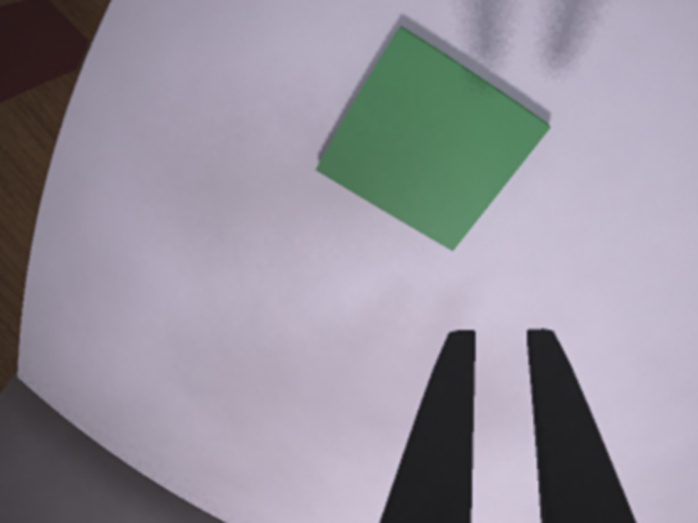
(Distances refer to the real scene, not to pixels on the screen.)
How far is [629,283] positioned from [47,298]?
0.275m

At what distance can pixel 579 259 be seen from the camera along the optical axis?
0.473 ft

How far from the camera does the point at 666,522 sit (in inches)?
9.29

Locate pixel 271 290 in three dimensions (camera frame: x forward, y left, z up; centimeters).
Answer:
(18.3, 2.9, -1.1)

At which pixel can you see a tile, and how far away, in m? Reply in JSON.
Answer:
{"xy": [429, 140], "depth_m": 0.131}

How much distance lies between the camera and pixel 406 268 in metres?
0.162

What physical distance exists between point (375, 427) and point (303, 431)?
1.53 inches

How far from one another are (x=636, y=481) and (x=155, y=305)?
25.6cm

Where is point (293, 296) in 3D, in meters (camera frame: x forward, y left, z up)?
(0.182, 0.021, -0.013)

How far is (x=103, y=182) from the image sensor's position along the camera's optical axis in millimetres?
176

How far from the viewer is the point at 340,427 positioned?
0.224 m

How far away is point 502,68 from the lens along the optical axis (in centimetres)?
11.8

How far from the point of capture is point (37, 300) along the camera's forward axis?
0.777 feet

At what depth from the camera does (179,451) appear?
0.932ft
